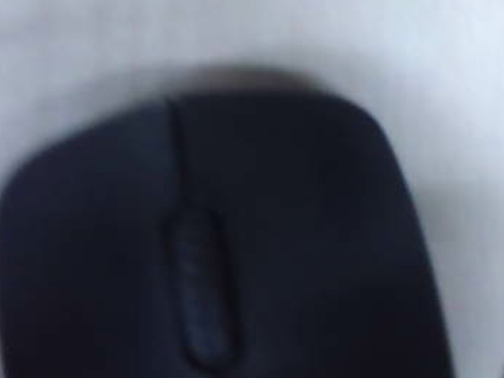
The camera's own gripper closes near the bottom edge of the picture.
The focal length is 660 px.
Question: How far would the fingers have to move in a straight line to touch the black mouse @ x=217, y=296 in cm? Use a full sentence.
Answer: Measured from the fingertips, the black mouse @ x=217, y=296 is 2 cm away.

